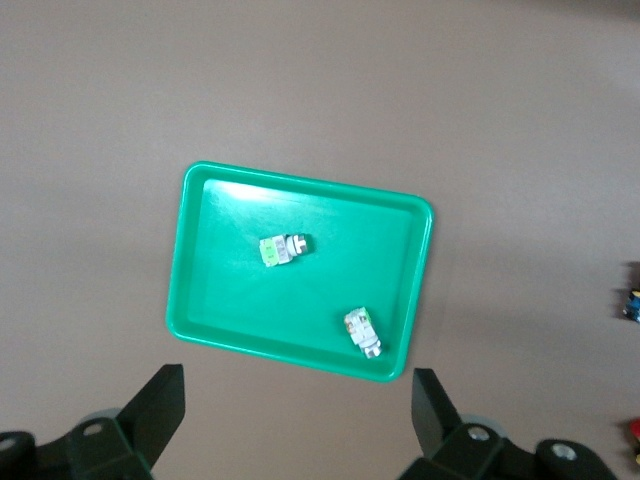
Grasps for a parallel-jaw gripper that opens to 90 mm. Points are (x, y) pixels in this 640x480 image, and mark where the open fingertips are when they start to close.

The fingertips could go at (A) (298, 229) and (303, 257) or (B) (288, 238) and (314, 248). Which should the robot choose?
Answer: A

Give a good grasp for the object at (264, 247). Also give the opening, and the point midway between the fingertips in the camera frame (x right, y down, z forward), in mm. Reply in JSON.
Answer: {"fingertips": [[281, 227], [292, 266]], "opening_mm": 57, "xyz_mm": [-50, 4, 535]}

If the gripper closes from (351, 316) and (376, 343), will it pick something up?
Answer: No

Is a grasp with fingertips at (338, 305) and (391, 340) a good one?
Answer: Yes

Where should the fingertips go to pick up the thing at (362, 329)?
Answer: [[347, 337], [380, 323]]

